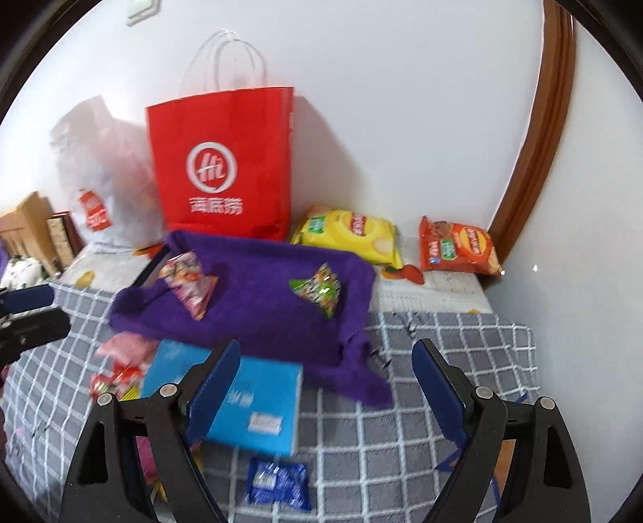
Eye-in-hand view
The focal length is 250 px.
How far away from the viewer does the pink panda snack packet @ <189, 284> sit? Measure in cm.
That's 29.0 cm.
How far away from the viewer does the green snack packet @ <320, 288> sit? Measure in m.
I'd say 0.313 m.
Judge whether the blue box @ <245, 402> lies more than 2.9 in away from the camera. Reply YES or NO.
YES
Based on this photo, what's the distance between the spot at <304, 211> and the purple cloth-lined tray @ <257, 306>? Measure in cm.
24.0 cm
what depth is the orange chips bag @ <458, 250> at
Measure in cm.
Close to 43.2 cm.
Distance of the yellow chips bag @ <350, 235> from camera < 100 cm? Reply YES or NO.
YES
